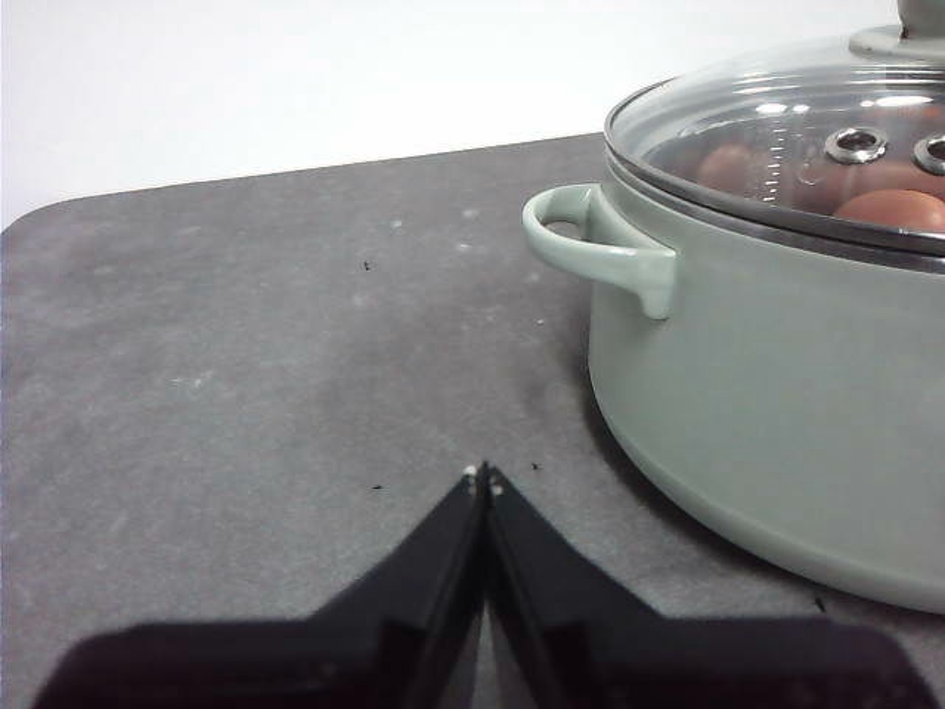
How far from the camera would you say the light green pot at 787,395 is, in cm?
about 20.3 centimeters
